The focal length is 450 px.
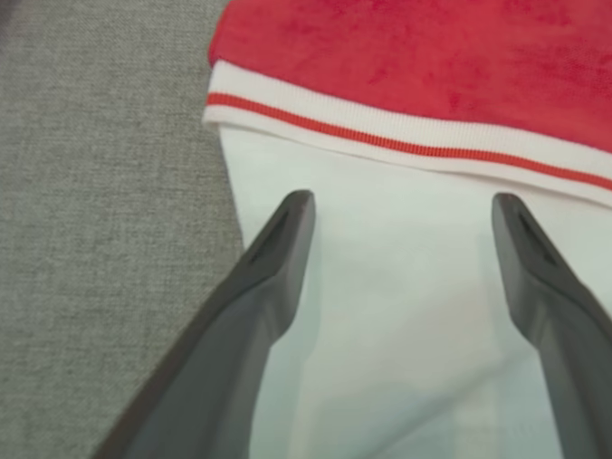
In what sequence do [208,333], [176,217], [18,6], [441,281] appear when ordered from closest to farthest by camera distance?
[208,333], [441,281], [176,217], [18,6]

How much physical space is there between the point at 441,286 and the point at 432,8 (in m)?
0.094

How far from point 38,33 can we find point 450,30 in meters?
0.139

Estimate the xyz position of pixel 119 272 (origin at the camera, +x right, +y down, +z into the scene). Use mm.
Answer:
(-50, 11, 133)

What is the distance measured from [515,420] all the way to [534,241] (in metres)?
0.048

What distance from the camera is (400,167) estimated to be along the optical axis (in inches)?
4.96

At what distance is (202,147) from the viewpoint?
0.140 m

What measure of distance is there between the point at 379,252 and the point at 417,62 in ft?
0.213

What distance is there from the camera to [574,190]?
11.5cm

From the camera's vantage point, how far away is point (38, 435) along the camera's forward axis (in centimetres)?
12.5

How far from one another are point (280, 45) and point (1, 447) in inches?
4.95

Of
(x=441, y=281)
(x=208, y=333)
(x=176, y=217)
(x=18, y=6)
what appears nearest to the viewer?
(x=208, y=333)

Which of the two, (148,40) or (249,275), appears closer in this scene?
(249,275)

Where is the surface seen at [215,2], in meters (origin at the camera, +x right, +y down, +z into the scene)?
(-0.032, -0.080, 0.156)

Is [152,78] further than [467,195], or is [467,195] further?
[152,78]

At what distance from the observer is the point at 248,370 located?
0.247 feet

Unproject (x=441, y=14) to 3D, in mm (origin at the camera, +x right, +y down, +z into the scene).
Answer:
(46, -74, 139)

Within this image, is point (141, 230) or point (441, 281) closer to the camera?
point (441, 281)

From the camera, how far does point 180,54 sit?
0.492 feet

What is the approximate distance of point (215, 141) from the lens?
14.0 cm

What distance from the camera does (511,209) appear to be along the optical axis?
0.294 feet

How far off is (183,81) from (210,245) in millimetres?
55

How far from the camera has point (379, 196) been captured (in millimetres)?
124
